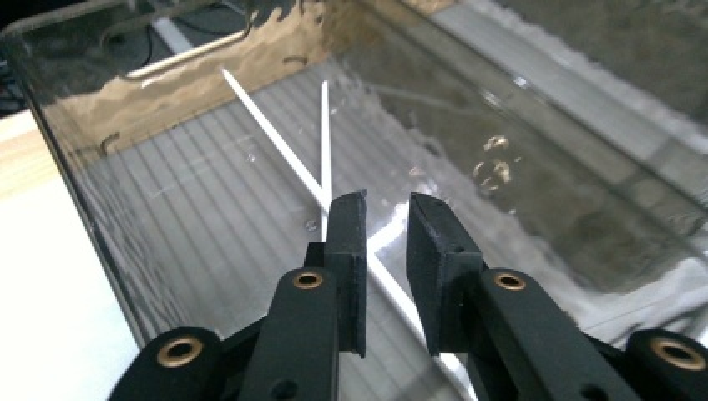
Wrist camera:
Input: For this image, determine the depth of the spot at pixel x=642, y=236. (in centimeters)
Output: The z-distance from the camera to the spot at pixel x=642, y=236 is 15.3 centimeters.
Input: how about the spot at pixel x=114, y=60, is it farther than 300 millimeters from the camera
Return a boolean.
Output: false
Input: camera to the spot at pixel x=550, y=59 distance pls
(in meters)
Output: In this image, the depth of the spot at pixel x=550, y=59 is roughly 0.294 meters.
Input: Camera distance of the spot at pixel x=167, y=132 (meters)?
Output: Measured from the camera, the spot at pixel x=167, y=132 is 0.232 meters away.
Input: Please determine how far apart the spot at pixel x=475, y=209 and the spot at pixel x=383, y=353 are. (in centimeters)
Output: The segment joining the spot at pixel x=475, y=209 and the spot at pixel x=383, y=353 has a length of 9.6 centimeters.
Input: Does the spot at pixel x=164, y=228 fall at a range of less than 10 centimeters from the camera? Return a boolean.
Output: false
